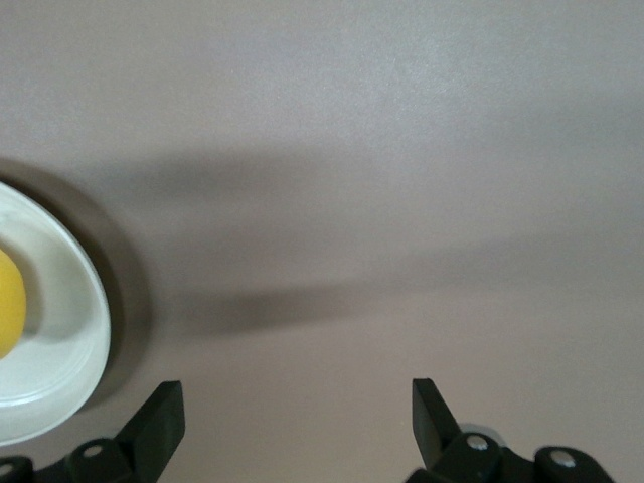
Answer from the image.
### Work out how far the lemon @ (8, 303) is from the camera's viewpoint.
Around 0.232 metres.

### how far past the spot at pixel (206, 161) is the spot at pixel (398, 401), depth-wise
Around 0.062 metres.

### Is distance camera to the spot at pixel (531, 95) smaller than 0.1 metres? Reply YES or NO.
NO.

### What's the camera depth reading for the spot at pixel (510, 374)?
Around 0.312 metres.

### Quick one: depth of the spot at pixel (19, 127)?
Around 0.236 metres.

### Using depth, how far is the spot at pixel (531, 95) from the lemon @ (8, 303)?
Around 0.351 metres.

